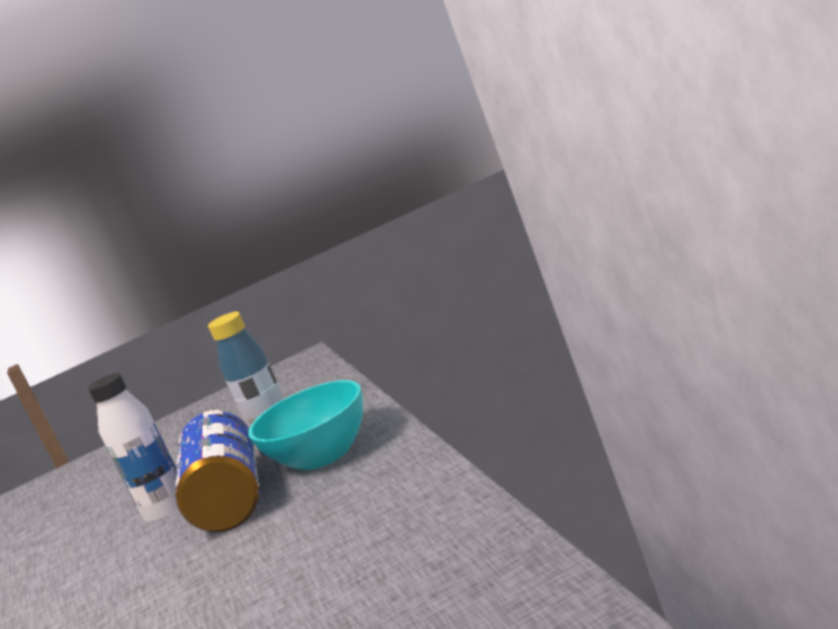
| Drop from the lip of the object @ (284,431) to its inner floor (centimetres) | 4.2cm |
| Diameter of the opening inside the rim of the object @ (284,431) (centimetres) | 9.8cm |
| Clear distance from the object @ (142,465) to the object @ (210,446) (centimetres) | 0.7cm |
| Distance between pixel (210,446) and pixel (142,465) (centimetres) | 9.5cm |
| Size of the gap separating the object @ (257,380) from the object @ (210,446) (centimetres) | 1.2cm |
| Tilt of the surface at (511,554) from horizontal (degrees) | 0 deg |
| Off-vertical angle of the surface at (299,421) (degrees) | 30 deg |
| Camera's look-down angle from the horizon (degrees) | 17 deg |
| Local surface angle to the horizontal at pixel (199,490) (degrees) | 90 deg |
